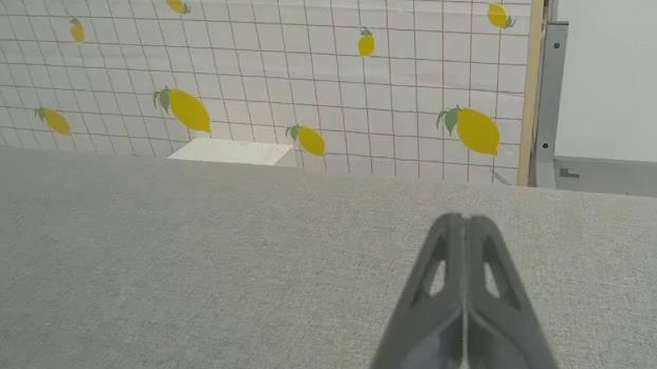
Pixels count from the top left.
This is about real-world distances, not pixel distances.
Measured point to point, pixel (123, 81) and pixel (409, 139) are 60.8 cm apart.
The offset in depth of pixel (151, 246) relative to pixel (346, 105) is -60.7 cm.
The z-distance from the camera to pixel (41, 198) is 51.0 cm.
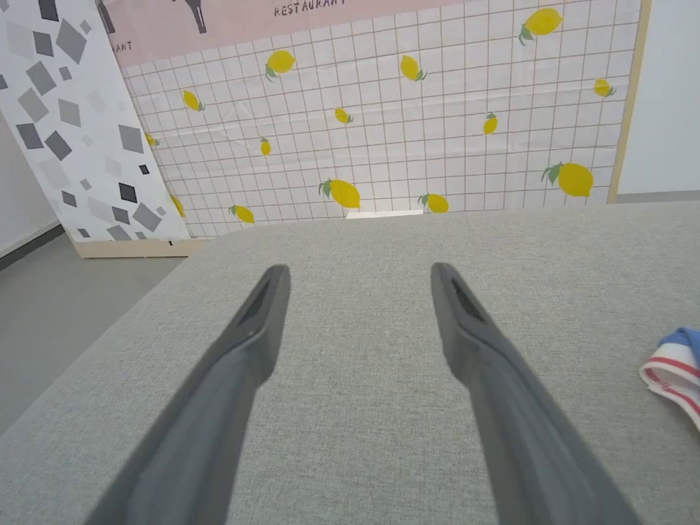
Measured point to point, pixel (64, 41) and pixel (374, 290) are 118.4 cm apart.
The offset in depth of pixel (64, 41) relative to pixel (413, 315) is 61.0 cm.
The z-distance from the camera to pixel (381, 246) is 41.1 cm.
